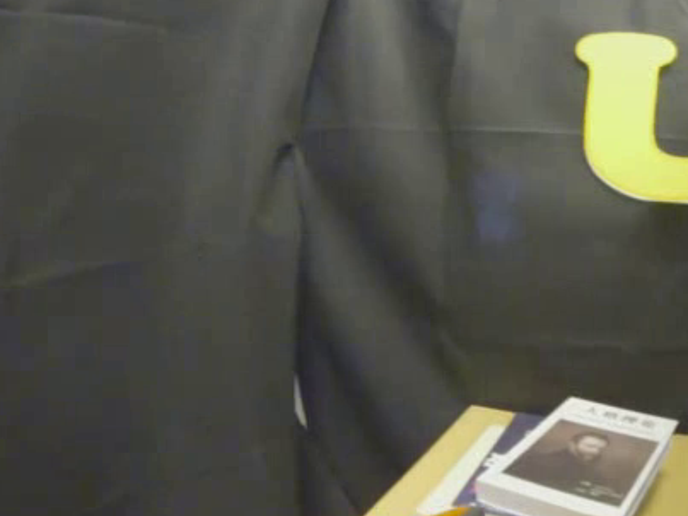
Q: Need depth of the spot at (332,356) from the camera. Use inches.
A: 41.9 in.
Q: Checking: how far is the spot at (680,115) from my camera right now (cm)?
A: It's about 76.7 cm away.
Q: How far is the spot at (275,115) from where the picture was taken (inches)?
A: It's about 37.9 in away.
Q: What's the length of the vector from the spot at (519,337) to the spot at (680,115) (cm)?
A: Roughly 54.3 cm.
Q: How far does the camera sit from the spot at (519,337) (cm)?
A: About 95.2 cm from the camera.
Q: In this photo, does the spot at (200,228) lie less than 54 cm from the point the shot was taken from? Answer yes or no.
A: no
